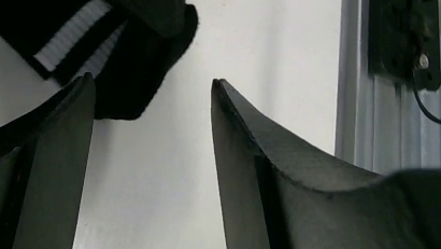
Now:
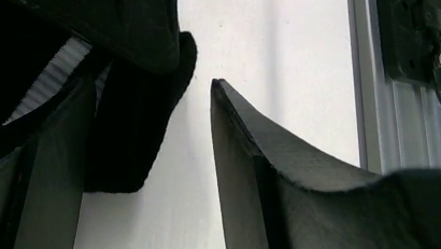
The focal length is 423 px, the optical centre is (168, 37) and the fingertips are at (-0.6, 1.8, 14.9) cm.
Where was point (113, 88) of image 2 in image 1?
[124, 42]
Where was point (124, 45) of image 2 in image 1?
[139, 7]
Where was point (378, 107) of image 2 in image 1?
[358, 98]
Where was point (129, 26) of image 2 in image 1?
out of view
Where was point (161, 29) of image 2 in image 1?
out of view
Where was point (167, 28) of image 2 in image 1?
out of view
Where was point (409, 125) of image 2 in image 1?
[386, 118]
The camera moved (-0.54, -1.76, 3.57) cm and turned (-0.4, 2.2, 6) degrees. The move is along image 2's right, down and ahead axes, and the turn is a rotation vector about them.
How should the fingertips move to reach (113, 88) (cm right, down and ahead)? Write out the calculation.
Same point in image 1: (124, 42)
Lens distortion: small
With the camera's turn undone = (124, 42) rotated by (0.4, -2.2, -6) degrees = (108, 45)
Disparity in y = 45 − 88 = -43 px
Pixels from centre = 45 − 37 = 8 px
Depth = (focal length × move down − pixels from centre × move ahead) / disparity = (423 × (-1.76) − 8 × 3.57) / (-43) = (-744.48 − 28.56) / (-43) = -773.04 / (-43) = 18.0 cm
Right of the camera = (x − centre x) × depth / focal length = (113 − 168) × 18.0 / 423 = -2.3 cm
Down from the camera = (y − centre y) × depth / focal length = (88 − 37) × 18.0 / 423 = 2.2 cm
From the fingertips = (right, down, depth) − fingertips = (-2.3, 2.2, 18.0) − (-0.6, 1.8, 14.9) = (-1.7, 0.4, 3.1) cm
Between the fingers? no
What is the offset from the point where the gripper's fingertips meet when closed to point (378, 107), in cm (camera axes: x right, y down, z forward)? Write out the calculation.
Same point in image 1: (358, 98)
Lens distortion: small
With the camera's turn undone = (358, 98) rotated by (0.4, -2.2, -6) degrees = (344, 75)
Disparity in x = 344 − 378 = -34 px
Pixels from centre = 344 − 168 = 176 px
Depth = (focal length × move right − pixels from centre × move ahead) / disparity = (423 × (-0.54) − 176 × 3.57) / (-34) = (-228.42 − 628.32) / (-34) = -856.74 / (-34) = 25.2 cm
Right of the camera = (x − centre x) × depth / focal length = (378 − 168) × 25.2 / 423 = 12.5 cm
Down from the camera = (y − centre y) × depth / focal length = (107 − 37) × 25.2 / 423 = 4.2 cm
From the fingertips = (right, down, depth) − fingertips = (12.5, 4.2, 25.2) − (-0.6, 1.8, 14.9) = (13.1, 2.4, 10.3) cm
Between the fingers? no
